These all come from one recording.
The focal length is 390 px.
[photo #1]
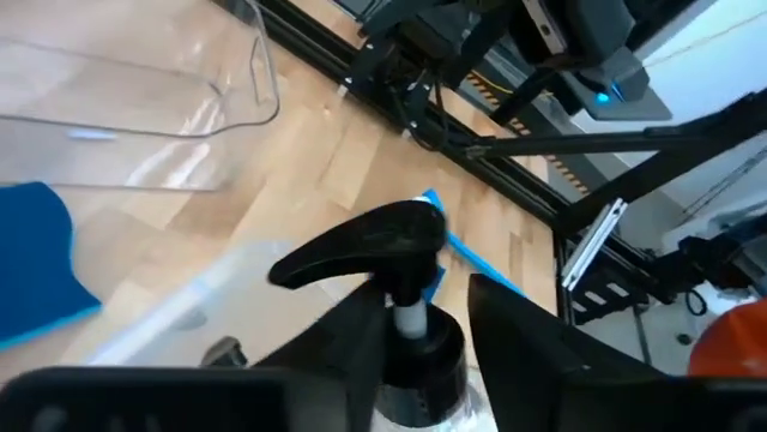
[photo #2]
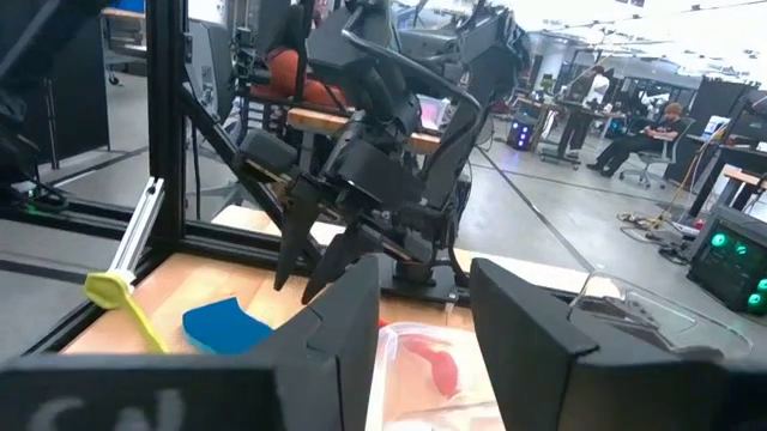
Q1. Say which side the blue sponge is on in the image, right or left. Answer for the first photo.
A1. left

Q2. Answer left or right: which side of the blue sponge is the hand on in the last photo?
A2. right

